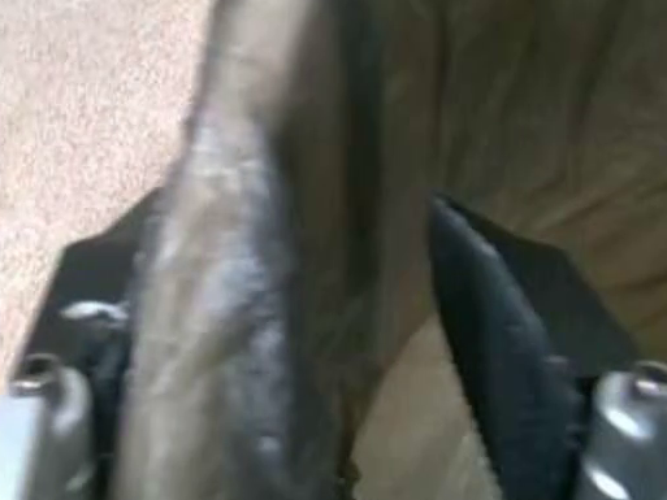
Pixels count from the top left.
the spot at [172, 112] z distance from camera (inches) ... 15.4
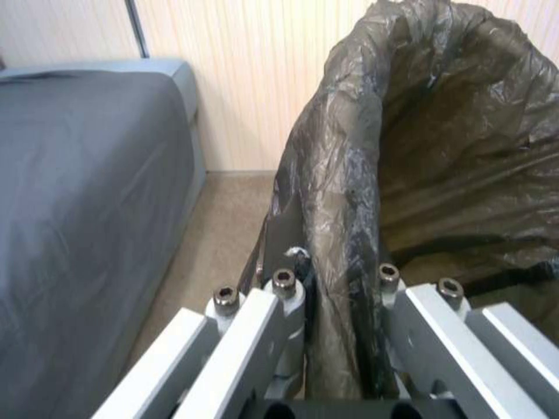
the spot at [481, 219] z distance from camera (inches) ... 8.5
